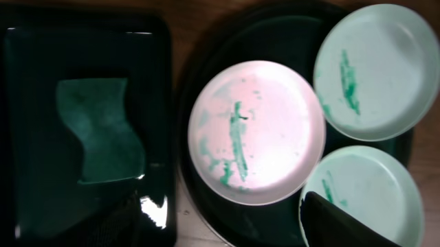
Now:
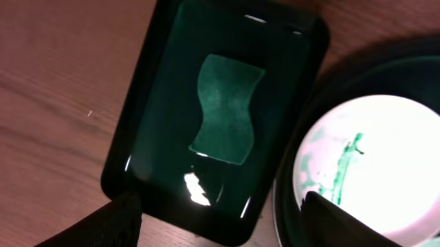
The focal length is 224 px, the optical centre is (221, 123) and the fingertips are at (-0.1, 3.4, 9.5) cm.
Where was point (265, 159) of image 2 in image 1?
[165, 159]
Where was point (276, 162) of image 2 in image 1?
[173, 159]
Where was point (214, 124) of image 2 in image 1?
[95, 148]
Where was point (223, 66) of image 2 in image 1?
[79, 89]
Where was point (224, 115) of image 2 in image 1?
[102, 136]
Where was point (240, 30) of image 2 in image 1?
[80, 46]
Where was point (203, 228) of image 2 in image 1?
out of view
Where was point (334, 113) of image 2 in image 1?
[207, 94]
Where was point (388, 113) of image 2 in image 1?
[250, 77]
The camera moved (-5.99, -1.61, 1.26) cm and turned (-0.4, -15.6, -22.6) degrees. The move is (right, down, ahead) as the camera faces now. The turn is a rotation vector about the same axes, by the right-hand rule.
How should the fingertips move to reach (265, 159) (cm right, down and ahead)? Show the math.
In image 1: (165, 159)
Lens distortion: small
With the camera's turn undone = (165, 159) rotated by (0.4, 15.6, 22.6) degrees = (217, 144)
Parallax in x = 217 − 265 = -48 px
Pixels from centre = 217 − 221 = -4 px
Depth = (focal length × move right − pixels from centre × move ahead) / parallax = (224 × (-5.99) − (-4) × 1.26) / (-48) = (-1341.76 − (-5.04)) / (-48) = -1336.72 / (-48) = 27.8 cm
Right of the camera = (x − centre x) × depth / focal length = (265 − 221) × 27.8 / 224 = 5.5 cm
Down from the camera = (y − centre y) × depth / focal length = (159 − 123) × 27.8 / 224 = 4.5 cm
From the fingertips = (right, down, depth) − fingertips = (5.5, 4.5, 27.8) − (-0.1, 3.4, 9.5) = (5.6, 1.1, 18.3) cm
Would closing now pinch that exact spot? no
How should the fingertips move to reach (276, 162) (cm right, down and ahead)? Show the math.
In image 1: (173, 159)
Lens distortion: small
With the camera's turn undone = (173, 159) rotated by (0.4, 15.6, 22.6) degrees = (224, 148)
Parallax in x = 224 − 276 = -52 px
Pixels from centre = 224 − 221 = 3 px
Depth = (focal length × move right − pixels from centre × move ahead) / parallax = (224 × (-5.99) − 3 × 1.26) / (-52) = (-1341.76 − 3.78) / (-52) = -1345.54 / (-52) = 25.9 cm
Right of the camera = (x − centre x) × depth / focal length = (276 − 221) × 25.9 / 224 = 6.4 cm
Down from the camera = (y − centre y) × depth / focal length = (162 − 123) × 25.9 / 224 = 4.5 cm
From the fingertips = (right, down, depth) − fingertips = (6.4, 4.5, 25.9) − (-0.1, 3.4, 9.5) = (6.5, 1.1, 16.4) cm
Would closing now pinch that exact spot? no
